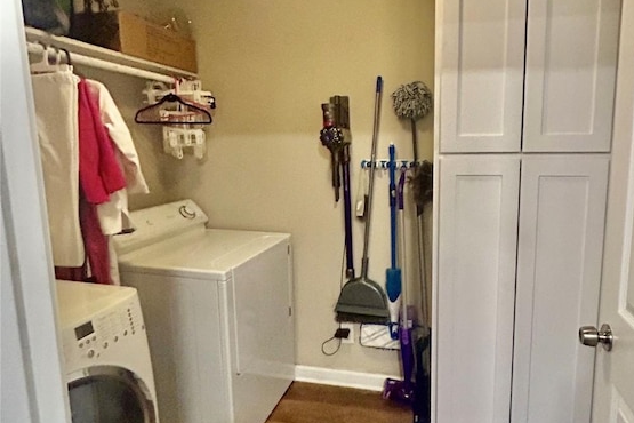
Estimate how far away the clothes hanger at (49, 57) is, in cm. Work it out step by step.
Opposite edges: (28, 56), (70, 56)
Physical span ≈ 14.7 cm
Span in the image = 70 − 28 = 42 px
Focal length ≈ 400 px
Distance = focal length × physical span ÷ span in the image = 400 × 14.7 ÷ 42 = 140.0 cm
